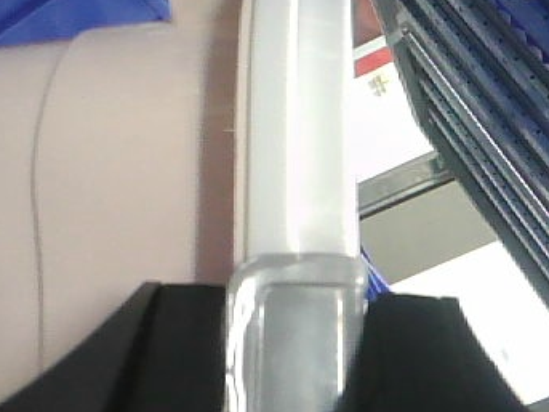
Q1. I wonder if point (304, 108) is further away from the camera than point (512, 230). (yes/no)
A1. No

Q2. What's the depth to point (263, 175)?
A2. 112 mm

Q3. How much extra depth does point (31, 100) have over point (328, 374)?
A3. 38 mm

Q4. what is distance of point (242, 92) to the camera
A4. 119 mm

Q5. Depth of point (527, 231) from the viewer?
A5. 1489 mm

